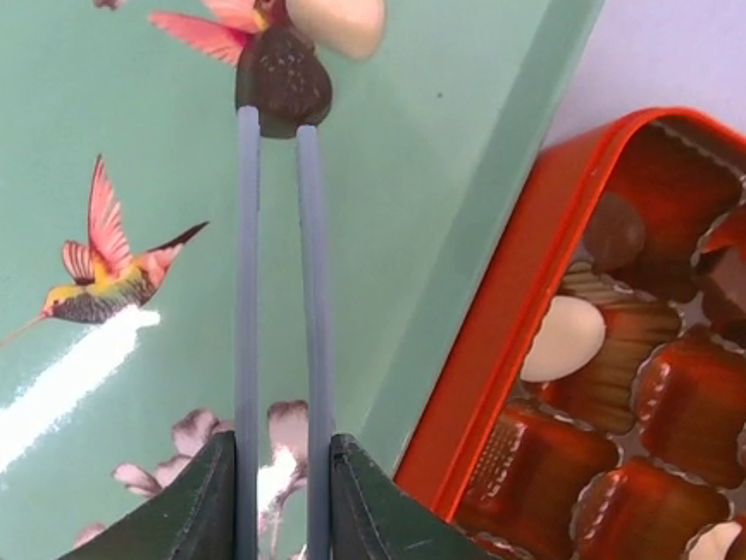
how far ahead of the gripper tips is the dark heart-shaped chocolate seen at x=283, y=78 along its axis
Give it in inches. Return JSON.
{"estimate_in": 4.5}
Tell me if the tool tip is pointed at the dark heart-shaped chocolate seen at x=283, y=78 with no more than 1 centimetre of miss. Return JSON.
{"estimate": false}
